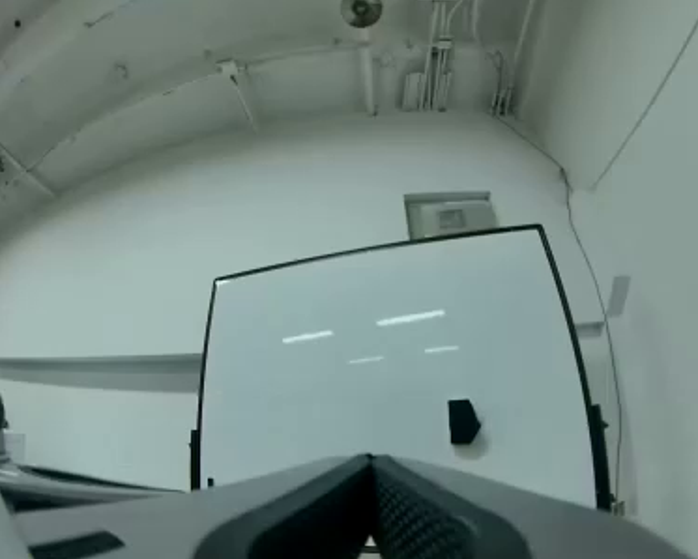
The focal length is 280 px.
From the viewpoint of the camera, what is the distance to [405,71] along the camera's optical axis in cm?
159.4

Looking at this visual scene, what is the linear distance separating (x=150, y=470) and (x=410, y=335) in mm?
1364

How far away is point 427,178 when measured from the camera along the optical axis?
144.5 cm

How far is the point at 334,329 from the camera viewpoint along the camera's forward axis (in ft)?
2.694

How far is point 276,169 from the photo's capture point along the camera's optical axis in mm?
1629

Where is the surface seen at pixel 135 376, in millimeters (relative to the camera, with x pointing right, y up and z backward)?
(-1115, -468, -1237)

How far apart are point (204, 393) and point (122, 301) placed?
0.977 m

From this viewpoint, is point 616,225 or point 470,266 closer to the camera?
point 470,266

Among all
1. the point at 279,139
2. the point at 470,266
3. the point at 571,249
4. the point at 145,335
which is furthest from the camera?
the point at 279,139

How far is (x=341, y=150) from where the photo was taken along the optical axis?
163.0 cm

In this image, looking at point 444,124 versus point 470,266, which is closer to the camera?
point 470,266

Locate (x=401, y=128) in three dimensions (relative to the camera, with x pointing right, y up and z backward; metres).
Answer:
(0.313, 0.961, -1.680)

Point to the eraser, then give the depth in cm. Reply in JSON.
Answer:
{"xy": [465, 421], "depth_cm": 58.9}

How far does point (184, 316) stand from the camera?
1264 mm

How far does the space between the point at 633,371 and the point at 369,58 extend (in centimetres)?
211.7

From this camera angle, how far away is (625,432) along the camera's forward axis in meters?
0.750

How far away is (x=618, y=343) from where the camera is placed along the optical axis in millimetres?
907

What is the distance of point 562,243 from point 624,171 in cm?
44.1
